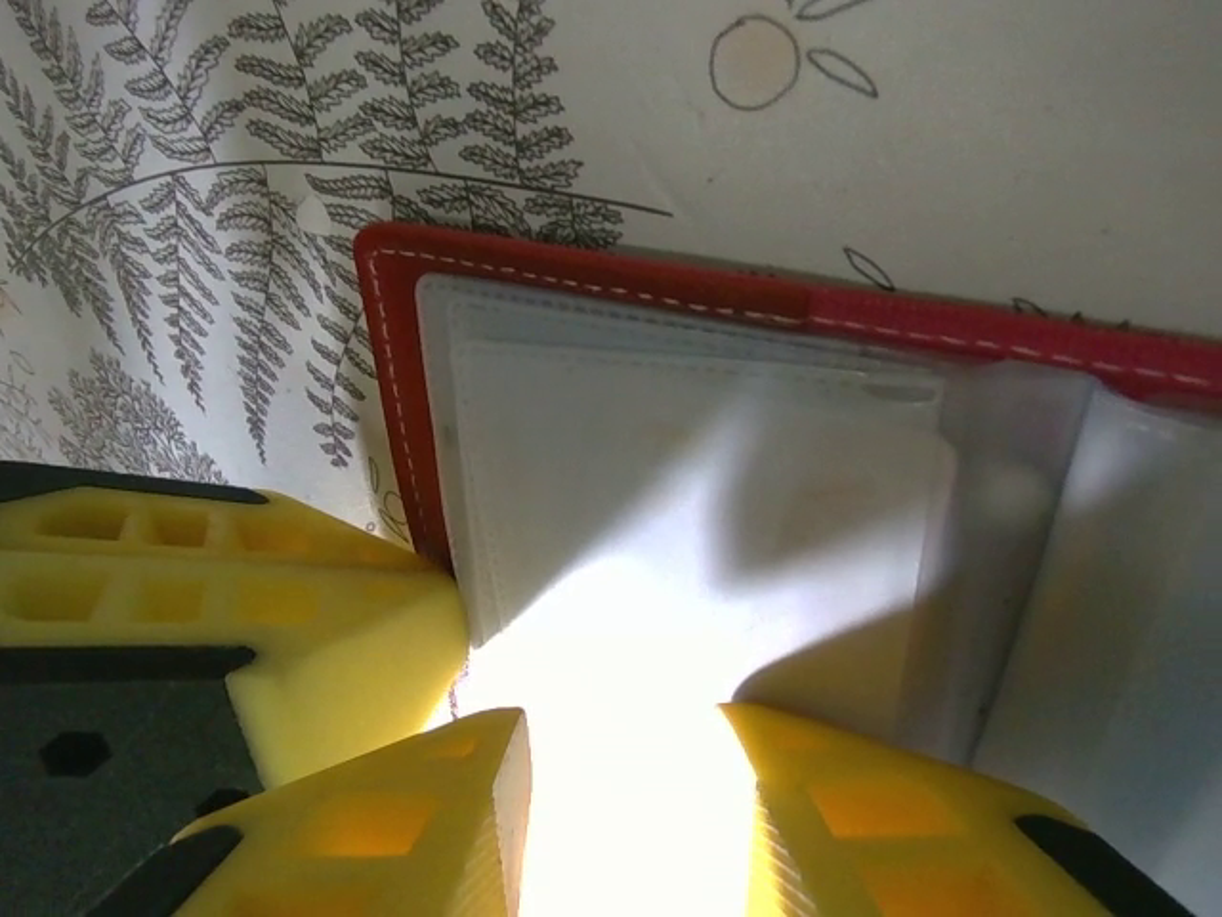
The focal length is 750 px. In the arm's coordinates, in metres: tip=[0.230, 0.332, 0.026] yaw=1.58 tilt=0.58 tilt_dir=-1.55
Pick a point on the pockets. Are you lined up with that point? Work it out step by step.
Pockets: pixel (669, 461)
Spot straight below the gripper: (658, 701)
Error right in the picture ≈ 0.001 m
Error up in the picture ≈ 0.036 m
Picture right, in the arm's axes = (cos(yaw), sin(yaw)) = (cos(1.58), sin(1.58)) = (-0.009, 1.000)
Picture up, in the arm's axes = (-sin(yaw), cos(yaw)) = (-1.000, -0.009)
Move = error right * picture right + error up * picture up = 0.001 * (-0.009, 1.000) + 0.036 * (-1.000, -0.009) = (-0.036, 0.001) m
New position = tip + move = (0.230, 0.332) + (-0.036, 0.001) = (0.194, 0.333) m
Length of the move = sqrt((-0.036)^2 + 0.001^2) = 0.036 m
Lined up (within 0.02 m)? 0.036 >= 0.02, so no
